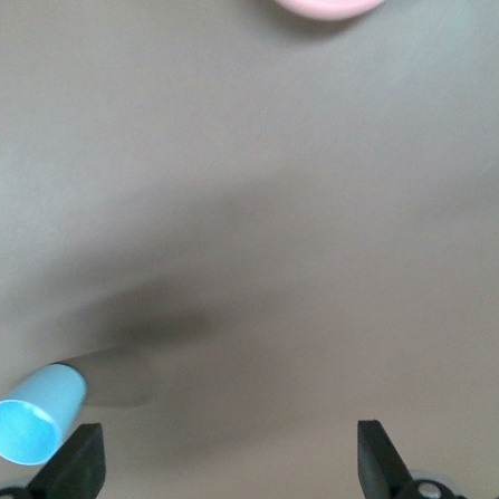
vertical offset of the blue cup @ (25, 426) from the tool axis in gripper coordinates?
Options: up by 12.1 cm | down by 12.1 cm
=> down by 12.1 cm
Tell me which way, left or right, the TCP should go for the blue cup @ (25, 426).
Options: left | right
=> left
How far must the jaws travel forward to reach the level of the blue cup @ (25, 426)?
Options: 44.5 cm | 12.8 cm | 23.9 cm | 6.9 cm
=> 23.9 cm
